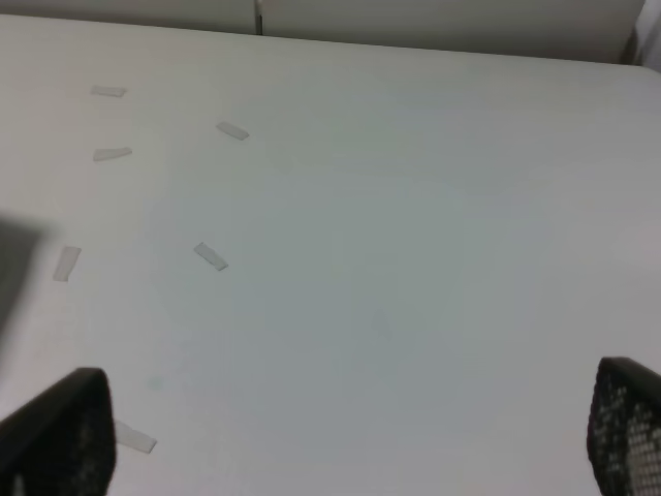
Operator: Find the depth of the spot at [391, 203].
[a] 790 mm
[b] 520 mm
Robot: [b] 520 mm
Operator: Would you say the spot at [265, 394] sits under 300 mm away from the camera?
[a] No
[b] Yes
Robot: [a] No
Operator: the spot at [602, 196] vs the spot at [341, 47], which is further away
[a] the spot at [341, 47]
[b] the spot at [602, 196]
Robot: [a] the spot at [341, 47]
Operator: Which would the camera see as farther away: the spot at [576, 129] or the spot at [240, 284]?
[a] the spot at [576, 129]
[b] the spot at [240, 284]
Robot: [a] the spot at [576, 129]
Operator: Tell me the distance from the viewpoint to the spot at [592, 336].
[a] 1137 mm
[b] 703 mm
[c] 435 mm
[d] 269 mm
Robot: [c] 435 mm
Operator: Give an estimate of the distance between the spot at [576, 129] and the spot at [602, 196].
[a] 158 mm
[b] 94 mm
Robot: [b] 94 mm
